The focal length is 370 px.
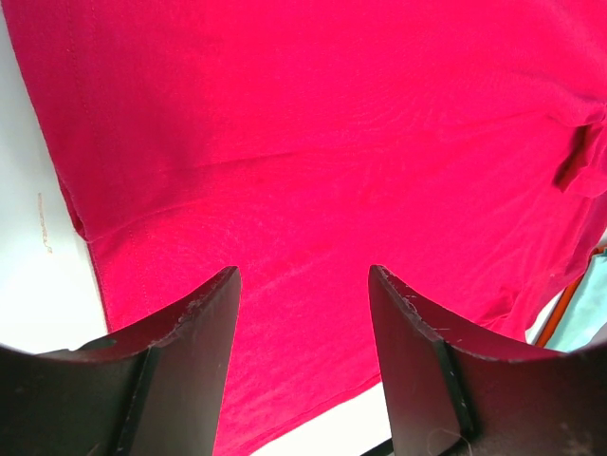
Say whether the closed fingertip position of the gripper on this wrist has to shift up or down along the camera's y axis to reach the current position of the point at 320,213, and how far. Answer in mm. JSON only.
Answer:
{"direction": "up", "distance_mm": 26}

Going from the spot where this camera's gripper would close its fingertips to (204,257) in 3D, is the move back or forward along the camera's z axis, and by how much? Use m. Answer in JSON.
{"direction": "forward", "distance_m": 0.031}

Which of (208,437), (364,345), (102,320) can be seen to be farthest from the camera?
(364,345)

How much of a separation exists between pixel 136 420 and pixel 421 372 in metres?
0.059

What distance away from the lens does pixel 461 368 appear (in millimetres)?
62

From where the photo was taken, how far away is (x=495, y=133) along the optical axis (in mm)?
264

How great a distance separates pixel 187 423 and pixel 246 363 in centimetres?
15.3

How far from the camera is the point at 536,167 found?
321 mm

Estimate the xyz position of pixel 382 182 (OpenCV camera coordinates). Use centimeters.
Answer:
(4.5, -2.8, 22.4)

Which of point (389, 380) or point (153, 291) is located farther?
point (153, 291)

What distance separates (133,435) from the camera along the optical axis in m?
0.064

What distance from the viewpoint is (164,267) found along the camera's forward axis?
171 millimetres

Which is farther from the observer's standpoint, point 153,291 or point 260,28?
point 153,291

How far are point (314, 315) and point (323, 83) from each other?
5.79 inches

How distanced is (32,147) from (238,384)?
17.7 centimetres

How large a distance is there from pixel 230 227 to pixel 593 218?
18.72 inches

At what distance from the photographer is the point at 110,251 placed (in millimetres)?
153

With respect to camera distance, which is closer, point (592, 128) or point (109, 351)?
point (109, 351)

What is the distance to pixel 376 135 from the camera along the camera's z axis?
0.666 feet

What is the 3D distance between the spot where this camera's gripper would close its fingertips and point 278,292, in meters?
0.074

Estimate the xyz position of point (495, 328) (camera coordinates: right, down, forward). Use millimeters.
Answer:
(219, 117, 433)

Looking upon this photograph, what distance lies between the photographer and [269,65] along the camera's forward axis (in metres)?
0.153

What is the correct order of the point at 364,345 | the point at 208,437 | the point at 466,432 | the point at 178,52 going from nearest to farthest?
the point at 466,432
the point at 208,437
the point at 178,52
the point at 364,345

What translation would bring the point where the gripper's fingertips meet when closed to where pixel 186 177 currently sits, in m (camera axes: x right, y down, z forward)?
(-0.050, -0.039, 0.006)

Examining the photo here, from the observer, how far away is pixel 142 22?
122mm

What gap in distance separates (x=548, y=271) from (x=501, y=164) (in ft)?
0.828

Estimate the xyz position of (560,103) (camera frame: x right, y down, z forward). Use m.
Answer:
(0.190, -0.094, 0.279)
